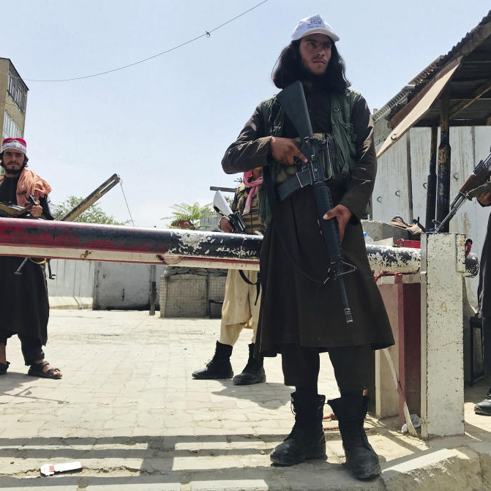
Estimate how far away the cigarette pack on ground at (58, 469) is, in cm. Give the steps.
Edges: (39, 471), (83, 467)
Actual span: about 17.2 cm
Apparent span = sqrt((83 - 39)^2 + (471 - 467)^2) = 44 px
Focal length: about 500 px
Depth = focal length * actual span / apparent span = 500 * 17.2 / 44 = 195.5 cm
